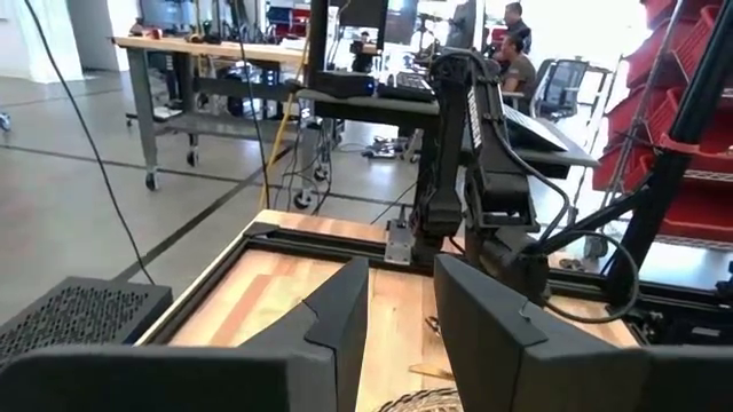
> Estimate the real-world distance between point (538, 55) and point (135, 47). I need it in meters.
About 3.66 meters
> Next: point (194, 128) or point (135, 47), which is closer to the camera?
Point (135, 47)
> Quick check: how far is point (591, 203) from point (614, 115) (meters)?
About 0.65 meters
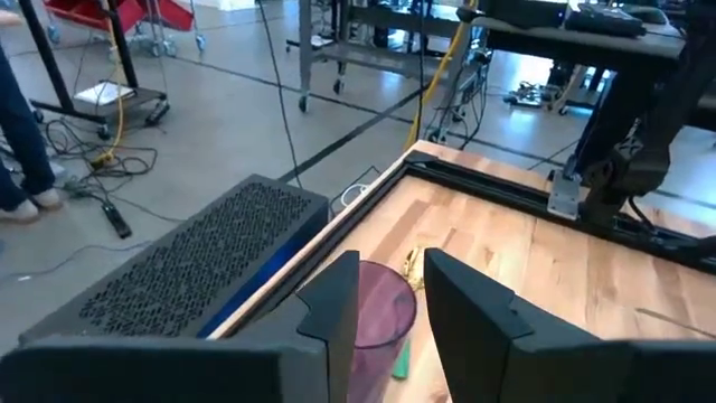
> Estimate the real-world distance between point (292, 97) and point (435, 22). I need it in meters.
About 1.34 meters
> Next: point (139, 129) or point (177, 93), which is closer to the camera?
Point (139, 129)
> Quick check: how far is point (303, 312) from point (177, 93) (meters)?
About 3.51 meters
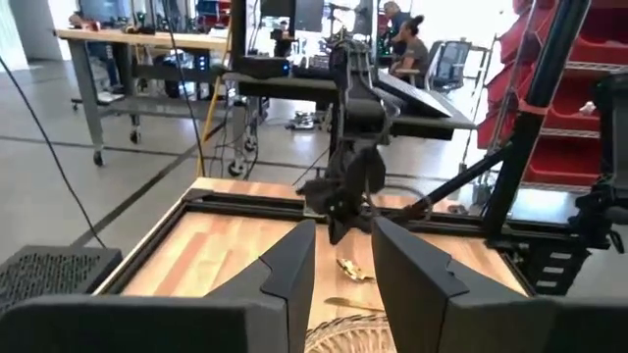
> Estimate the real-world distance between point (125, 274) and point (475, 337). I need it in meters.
About 0.63 meters
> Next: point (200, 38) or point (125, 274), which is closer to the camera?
Point (125, 274)
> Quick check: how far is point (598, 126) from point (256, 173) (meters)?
About 2.32 meters
